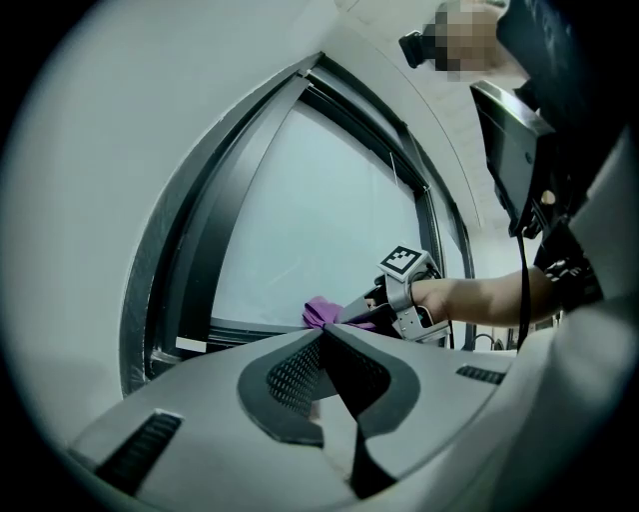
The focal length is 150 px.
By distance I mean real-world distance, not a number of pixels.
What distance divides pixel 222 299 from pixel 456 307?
0.354m

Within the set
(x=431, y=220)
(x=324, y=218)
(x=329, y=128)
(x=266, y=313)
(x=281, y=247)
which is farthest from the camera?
(x=431, y=220)

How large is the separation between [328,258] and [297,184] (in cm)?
19.4

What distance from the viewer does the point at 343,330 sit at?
0.097m

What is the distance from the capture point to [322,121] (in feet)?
1.460

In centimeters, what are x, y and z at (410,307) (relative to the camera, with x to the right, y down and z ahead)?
(12.6, 7.2, 18.7)

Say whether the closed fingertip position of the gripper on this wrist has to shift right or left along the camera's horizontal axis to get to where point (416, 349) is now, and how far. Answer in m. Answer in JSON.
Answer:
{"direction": "right", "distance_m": 0.045}

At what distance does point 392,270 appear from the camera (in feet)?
0.718

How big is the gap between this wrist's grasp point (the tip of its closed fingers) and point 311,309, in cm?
18.4

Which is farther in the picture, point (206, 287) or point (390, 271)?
point (390, 271)

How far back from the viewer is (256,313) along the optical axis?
0.245m

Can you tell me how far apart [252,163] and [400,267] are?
271 millimetres

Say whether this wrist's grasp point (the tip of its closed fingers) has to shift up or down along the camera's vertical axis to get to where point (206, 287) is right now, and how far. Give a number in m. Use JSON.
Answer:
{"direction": "up", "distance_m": 0.021}

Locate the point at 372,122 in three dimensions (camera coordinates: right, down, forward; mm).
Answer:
(209, -534, 466)

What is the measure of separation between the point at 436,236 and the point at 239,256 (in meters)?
0.804

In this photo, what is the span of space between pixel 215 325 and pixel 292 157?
0.401 metres

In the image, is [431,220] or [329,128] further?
[431,220]

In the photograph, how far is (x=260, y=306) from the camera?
0.251 meters

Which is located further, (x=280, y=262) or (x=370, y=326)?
(x=280, y=262)

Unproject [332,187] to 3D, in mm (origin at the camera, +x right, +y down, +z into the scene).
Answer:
(35, -194, 403)

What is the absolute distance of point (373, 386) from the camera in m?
0.060

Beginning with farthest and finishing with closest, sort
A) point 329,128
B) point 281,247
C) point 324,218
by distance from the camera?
point 329,128 → point 324,218 → point 281,247

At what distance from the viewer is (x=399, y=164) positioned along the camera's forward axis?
1.979 feet

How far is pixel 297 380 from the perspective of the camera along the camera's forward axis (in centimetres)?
7.4

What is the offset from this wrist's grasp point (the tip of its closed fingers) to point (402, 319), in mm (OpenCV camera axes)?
(107, 35, 76)

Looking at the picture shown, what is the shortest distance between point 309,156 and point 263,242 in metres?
0.283

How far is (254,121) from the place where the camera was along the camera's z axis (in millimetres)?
200
